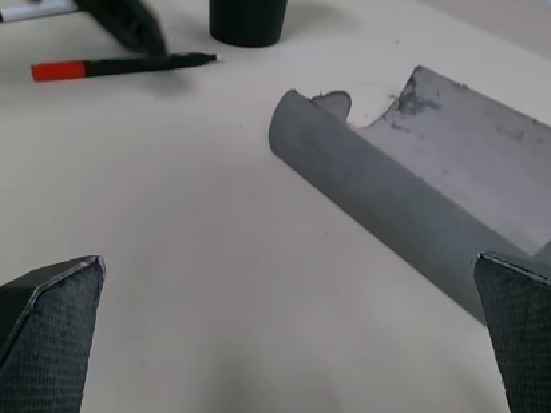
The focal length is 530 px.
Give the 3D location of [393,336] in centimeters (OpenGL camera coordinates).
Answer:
(4.5, -5.0, -20.3)

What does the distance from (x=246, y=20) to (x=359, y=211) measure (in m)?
0.22

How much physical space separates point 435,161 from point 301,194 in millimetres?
90

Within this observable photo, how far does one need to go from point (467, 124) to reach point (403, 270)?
0.475 feet

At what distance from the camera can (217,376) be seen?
17.7 centimetres

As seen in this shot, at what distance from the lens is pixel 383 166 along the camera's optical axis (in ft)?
0.84

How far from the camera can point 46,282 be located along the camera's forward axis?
75mm

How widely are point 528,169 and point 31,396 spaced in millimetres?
306

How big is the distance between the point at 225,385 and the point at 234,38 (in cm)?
32.0

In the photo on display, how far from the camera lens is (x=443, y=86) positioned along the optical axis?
1.168ft

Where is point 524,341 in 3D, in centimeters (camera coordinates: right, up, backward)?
(3.9, -2.1, -8.5)

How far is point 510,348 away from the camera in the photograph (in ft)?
0.29

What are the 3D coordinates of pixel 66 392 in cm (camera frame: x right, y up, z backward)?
(-3.2, -2.9, -7.7)

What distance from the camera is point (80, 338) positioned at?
0.09 meters

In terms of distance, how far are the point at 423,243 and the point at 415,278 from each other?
0.75 inches

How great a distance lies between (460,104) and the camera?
34.6 cm

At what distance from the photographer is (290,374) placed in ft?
0.60

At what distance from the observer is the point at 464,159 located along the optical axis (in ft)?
1.05
